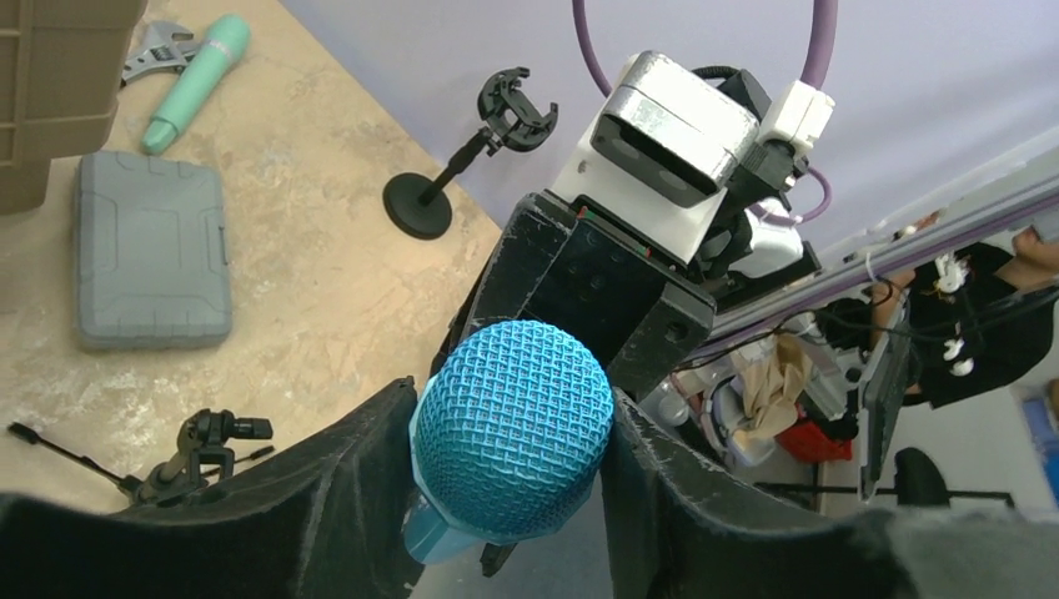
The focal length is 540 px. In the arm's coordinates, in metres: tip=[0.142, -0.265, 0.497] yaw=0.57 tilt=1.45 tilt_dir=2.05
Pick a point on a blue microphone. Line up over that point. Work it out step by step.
Blue microphone: at (508, 427)
Where the gripper would land: (508, 392)
Gap right in the image ~ -0.018 m
Gap up in the image ~ -0.022 m
Image right, in the arm's axes = (cos(yaw), sin(yaw)) = (cos(0.57), sin(0.57)) = (0.842, 0.540)
Image up, in the arm's axes = (-sin(yaw), cos(yaw)) = (-0.540, 0.842)
Move = gap right * image right + gap up * image up = -0.018 * (0.842, 0.540) + (-0.022) * (-0.540, 0.842) = (-0.003, -0.028) m
Goal = tip + move = (0.142, -0.265) + (-0.003, -0.028) = (0.139, -0.293) m
Distance to move = sqrt((-0.003)**2 + (-0.028)**2) = 0.028 m
Lined up to begin with (within 0.02 m)? 0.028 >= 0.02, so no
